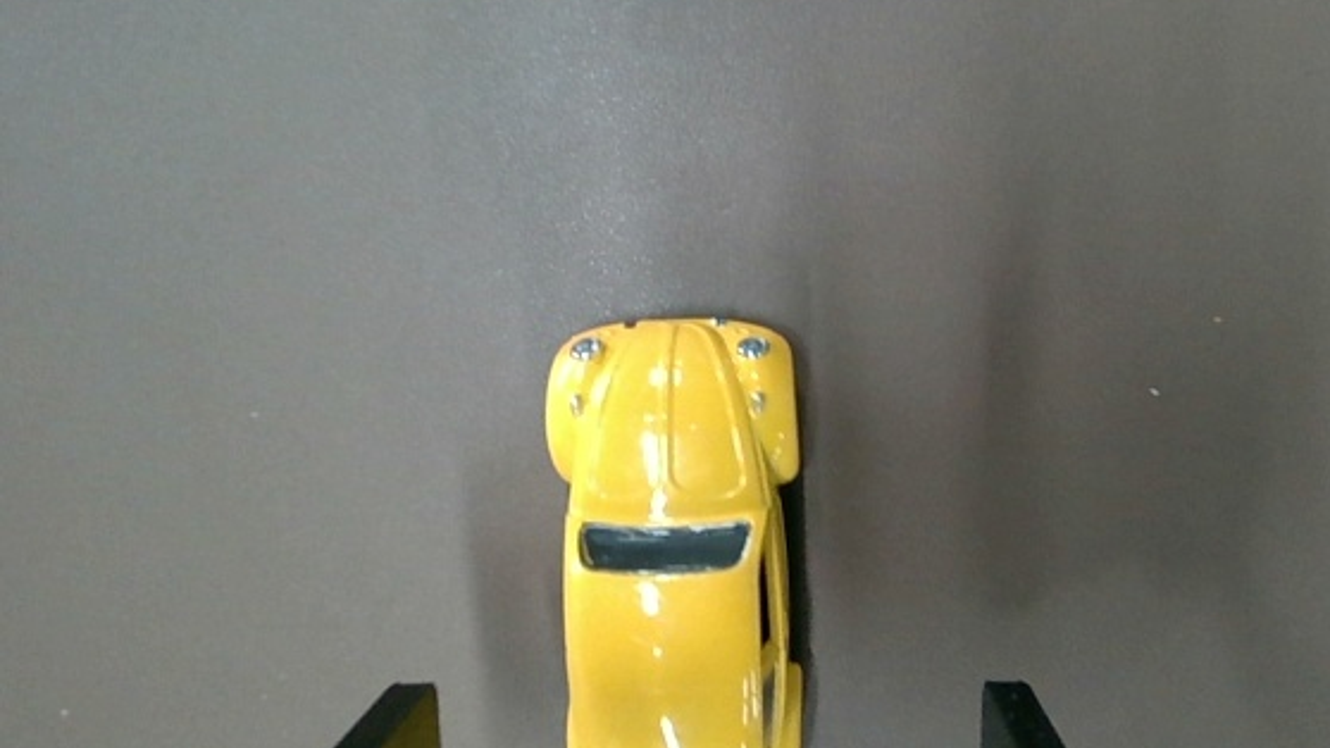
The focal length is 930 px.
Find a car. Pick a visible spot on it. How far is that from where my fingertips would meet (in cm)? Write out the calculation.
Where the fingertips would meet: pixel (712, 704), depth ≈ 16.4 cm
Car: pixel (670, 410), depth ≈ 15.0 cm
Ahead = object depth − fingertip depth = 15.0 − 16.4 = -1.4 cm
Right of the fingertips ≈ -0.6 cm
Down from the fingertips ≈ -5.3 cm
Straight-line distance = √(ahead² + right² + down²) = √((-1.4)² + (-0.6)² + (-5.3)²) = 5.5 cm
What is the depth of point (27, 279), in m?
0.190
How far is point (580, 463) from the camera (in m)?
0.155
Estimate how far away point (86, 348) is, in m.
0.191
